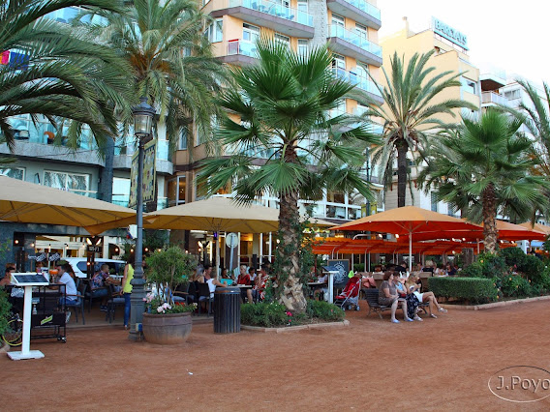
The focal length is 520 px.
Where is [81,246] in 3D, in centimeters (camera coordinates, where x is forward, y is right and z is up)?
(2729, -1020, -212)

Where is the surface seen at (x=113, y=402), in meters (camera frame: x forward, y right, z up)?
(5.34, -1.66, -2.03)

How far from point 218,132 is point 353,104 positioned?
23.5 meters

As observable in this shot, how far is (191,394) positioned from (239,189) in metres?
6.70

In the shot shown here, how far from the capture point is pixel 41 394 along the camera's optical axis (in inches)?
220

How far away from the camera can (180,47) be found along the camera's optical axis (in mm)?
17366

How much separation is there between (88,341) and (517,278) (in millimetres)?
14199

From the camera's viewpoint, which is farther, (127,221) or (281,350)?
(127,221)

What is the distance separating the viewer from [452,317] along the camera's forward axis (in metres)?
13.3

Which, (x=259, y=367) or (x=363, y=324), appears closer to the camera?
(x=259, y=367)

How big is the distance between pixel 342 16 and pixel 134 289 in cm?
2882

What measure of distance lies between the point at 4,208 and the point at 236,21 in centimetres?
2127

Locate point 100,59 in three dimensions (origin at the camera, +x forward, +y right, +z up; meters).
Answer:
(10.02, -3.39, 2.84)

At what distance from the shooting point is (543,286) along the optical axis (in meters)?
19.6

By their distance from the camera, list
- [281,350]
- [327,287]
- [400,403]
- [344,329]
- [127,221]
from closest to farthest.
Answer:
[400,403] < [281,350] < [344,329] < [127,221] < [327,287]

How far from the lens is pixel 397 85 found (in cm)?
2300

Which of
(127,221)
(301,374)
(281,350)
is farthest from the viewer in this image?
(127,221)

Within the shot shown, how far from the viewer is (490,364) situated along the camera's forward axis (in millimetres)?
7439

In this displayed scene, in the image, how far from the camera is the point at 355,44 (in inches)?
1312

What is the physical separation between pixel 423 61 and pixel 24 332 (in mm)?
20547

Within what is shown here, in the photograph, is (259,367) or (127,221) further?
(127,221)

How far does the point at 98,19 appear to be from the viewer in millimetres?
26848

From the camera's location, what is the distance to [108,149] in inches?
945
